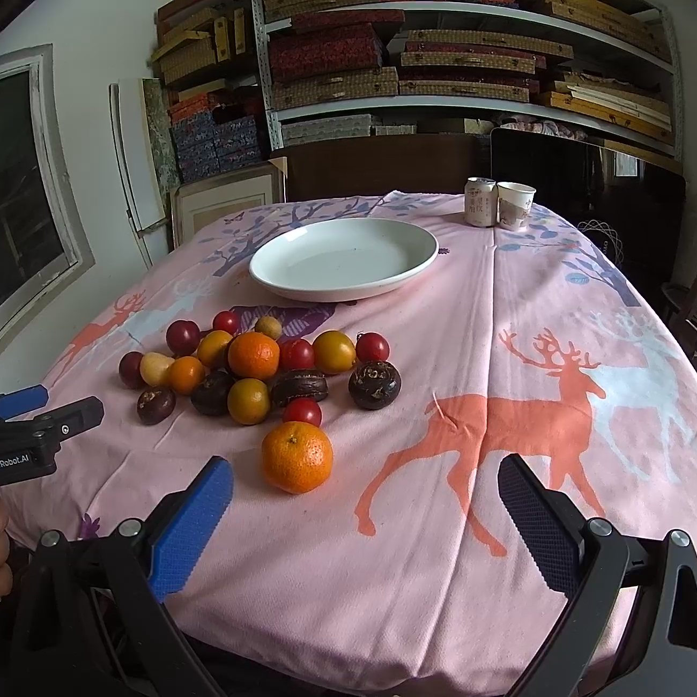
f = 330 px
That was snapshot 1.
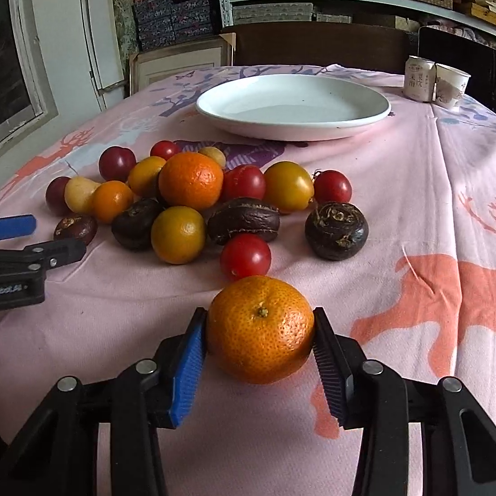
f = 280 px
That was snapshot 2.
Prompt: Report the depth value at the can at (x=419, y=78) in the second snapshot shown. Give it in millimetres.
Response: Around 392 millimetres

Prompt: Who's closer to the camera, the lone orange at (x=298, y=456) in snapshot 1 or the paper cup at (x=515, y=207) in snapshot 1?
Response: The lone orange

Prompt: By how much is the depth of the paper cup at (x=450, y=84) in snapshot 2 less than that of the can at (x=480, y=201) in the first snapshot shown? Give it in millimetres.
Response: 164 millimetres

